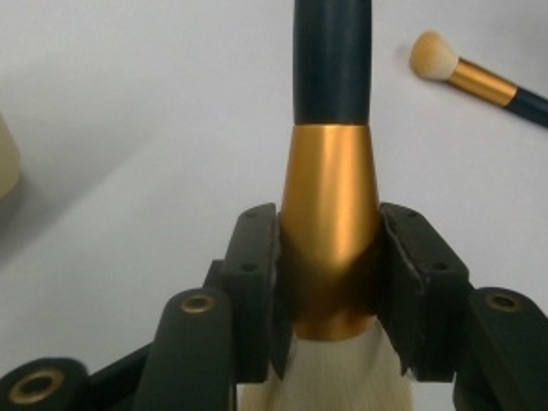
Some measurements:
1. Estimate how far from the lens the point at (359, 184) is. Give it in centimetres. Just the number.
8.0
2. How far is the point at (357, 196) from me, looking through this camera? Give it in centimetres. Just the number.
8.0
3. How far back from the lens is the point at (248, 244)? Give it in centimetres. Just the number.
7.7
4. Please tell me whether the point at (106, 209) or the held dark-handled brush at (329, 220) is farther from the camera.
point at (106, 209)
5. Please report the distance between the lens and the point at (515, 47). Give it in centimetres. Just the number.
34.0
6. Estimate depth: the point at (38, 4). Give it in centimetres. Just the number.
25.8
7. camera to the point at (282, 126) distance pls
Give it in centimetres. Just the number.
24.0
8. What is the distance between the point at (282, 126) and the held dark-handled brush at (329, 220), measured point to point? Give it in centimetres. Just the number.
16.8
